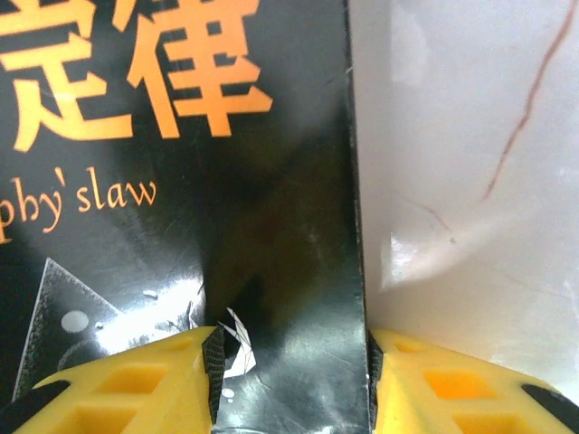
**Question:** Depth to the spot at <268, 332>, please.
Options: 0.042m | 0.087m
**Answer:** 0.087m

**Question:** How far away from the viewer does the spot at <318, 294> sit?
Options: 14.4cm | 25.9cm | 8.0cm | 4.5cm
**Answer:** 8.0cm

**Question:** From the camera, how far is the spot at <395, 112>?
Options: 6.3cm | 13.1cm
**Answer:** 6.3cm

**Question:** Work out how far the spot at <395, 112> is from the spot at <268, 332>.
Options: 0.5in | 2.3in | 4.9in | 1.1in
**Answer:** 2.3in

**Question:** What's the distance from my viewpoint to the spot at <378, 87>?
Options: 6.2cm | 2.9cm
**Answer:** 6.2cm

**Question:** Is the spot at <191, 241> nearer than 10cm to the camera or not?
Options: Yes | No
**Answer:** Yes

